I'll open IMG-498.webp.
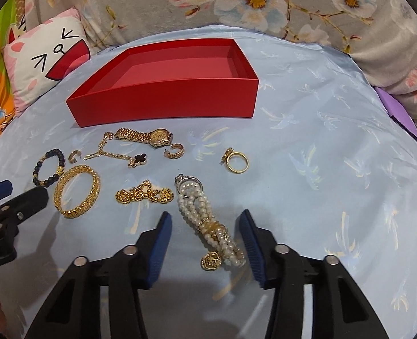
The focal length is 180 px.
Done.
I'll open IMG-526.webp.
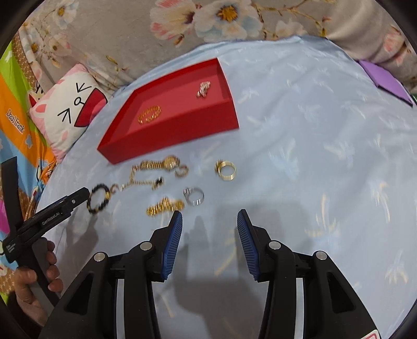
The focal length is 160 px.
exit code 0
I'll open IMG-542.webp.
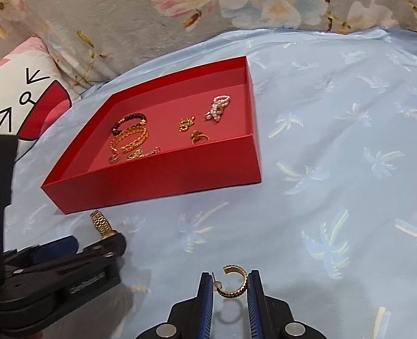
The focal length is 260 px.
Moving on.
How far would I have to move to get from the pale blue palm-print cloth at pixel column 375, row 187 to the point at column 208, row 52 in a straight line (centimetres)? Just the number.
43.9

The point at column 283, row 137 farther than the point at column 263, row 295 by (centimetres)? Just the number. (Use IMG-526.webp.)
8.5

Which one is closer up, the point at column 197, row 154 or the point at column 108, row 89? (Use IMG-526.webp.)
point at column 197, row 154

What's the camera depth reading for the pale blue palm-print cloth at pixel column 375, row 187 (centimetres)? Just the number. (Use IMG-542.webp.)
18.1

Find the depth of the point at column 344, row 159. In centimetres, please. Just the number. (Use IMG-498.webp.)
15.8

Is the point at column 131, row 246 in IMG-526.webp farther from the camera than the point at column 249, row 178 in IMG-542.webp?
No

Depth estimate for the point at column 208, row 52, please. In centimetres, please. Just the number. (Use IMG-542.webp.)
50.7

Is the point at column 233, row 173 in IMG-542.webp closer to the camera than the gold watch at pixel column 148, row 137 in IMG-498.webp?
No

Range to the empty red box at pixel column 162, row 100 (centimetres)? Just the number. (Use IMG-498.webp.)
17.8

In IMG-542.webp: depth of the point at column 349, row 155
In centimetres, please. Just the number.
21.8

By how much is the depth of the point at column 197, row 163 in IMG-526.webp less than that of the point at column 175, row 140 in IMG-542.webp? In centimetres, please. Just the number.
11.7

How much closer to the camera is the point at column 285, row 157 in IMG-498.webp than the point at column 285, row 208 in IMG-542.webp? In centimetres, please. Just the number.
3.4

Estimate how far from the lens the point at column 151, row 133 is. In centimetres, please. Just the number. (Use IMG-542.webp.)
36.3

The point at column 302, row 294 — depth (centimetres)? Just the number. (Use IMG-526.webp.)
9.0

